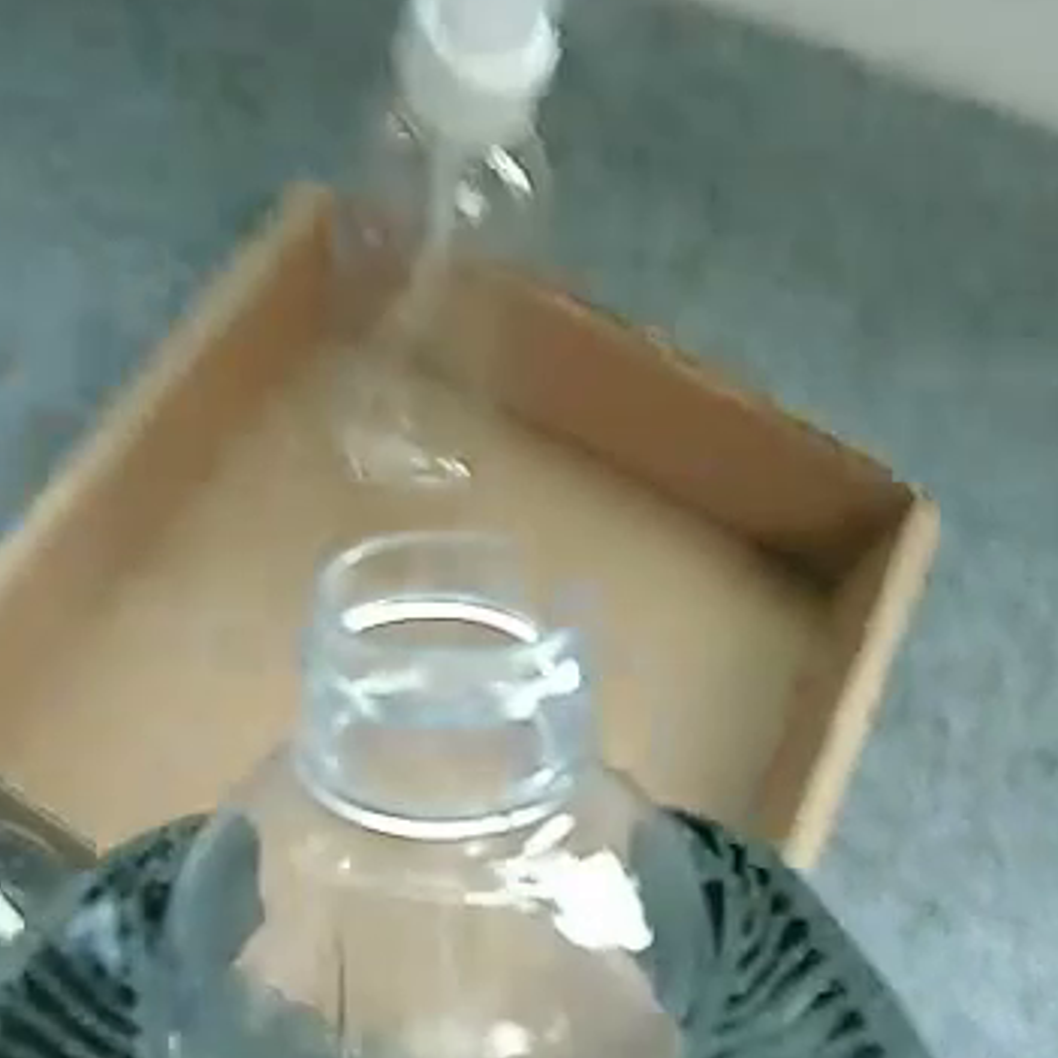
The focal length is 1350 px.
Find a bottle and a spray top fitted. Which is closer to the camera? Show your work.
Bottle: at (441, 215), depth: about 24.3 cm
Spray top fitted: at (480, 34), depth: about 20.4 cm
Depths: 20.4 < 24.3
Answer: spray top fitted
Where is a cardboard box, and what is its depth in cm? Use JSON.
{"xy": [107, 676], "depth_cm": 28.1}
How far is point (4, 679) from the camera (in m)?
0.258
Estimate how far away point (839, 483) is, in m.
0.296
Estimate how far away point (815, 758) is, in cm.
25.9
